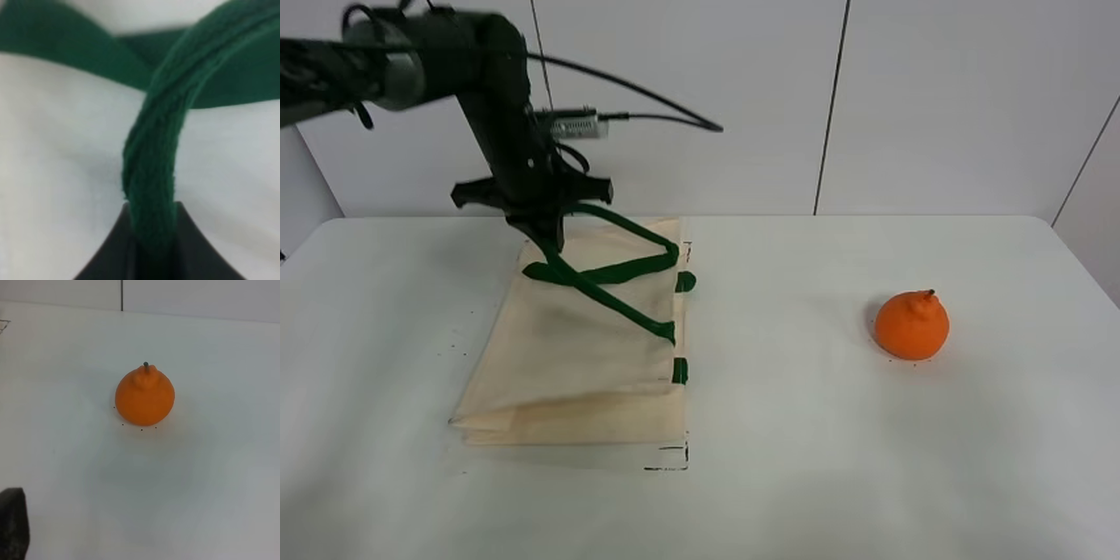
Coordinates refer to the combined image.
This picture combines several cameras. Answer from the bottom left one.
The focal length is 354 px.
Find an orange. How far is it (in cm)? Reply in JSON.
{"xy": [144, 396], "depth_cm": 45.6}
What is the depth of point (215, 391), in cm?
56.4
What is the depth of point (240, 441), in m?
0.49
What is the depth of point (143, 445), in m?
0.48
